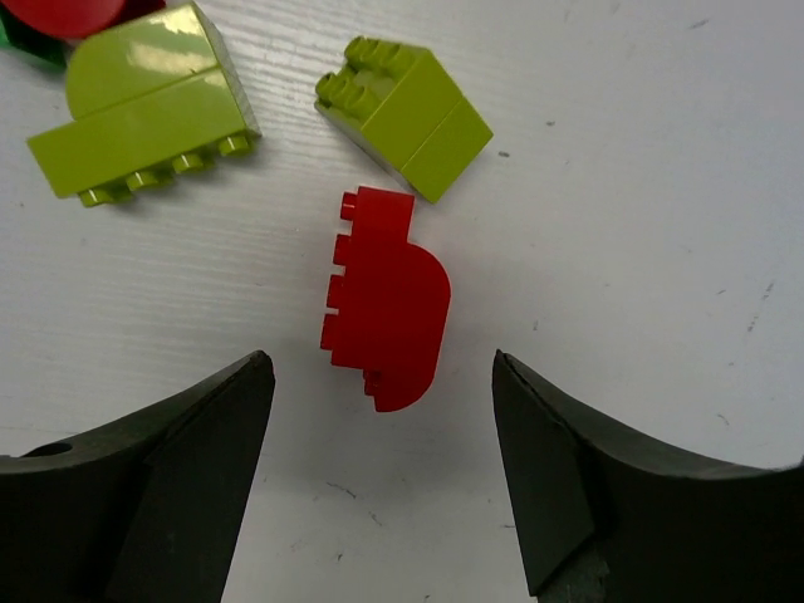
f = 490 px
Which vertical edge of the frame is not the closest one to the green lego at x=157, y=101, left or right?
1: right 2: left
1: right
In the camera image, which one lacks the other on its left side: the green brick at x=461, y=135 or the green lego at x=157, y=101?
1: the green brick 2: the green lego
2: the green lego
